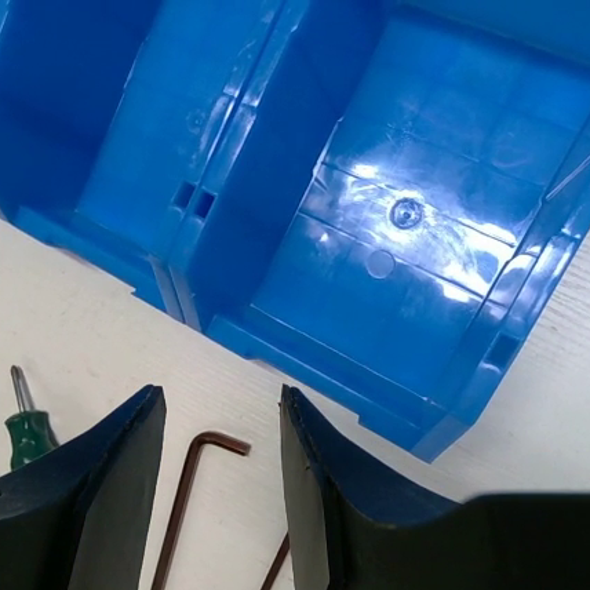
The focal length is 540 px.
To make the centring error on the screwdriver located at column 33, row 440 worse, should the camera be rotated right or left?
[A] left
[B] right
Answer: B
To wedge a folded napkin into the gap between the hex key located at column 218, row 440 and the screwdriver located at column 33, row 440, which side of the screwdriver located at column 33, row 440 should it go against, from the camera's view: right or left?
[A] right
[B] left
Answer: A
